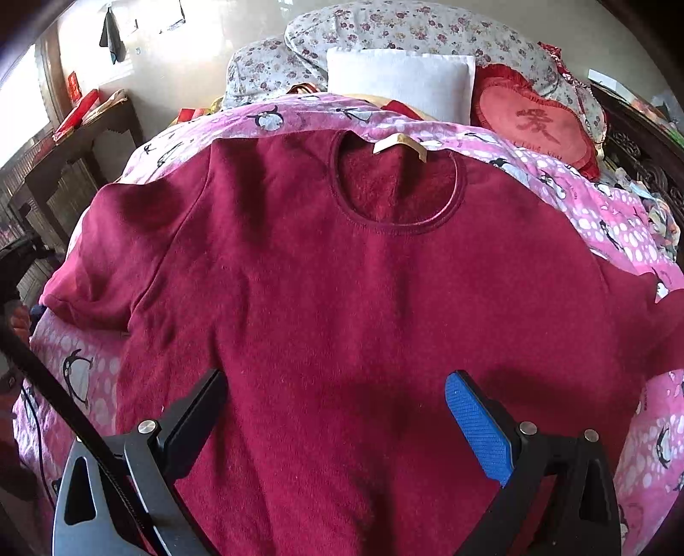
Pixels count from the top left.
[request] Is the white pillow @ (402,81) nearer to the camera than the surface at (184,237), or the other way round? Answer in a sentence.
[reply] Between the white pillow @ (402,81) and the surface at (184,237), the nearer to the camera turns out to be the surface at (184,237).
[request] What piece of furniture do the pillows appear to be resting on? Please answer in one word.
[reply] Bed
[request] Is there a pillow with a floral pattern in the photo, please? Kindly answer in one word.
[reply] Yes
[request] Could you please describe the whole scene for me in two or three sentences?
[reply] A dark red, long-sleeved top is spread out flat on pink bedding decorated with penguins. Behind it are several pillows, including a plain white one, some with a floral pattern and a red one with a character on it. The dark jaws of a gripper reach in from the bottom of the view, and furniture with assorted items stands on both sides.
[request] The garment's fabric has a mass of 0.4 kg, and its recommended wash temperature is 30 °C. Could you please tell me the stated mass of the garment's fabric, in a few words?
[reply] 0.4 kg
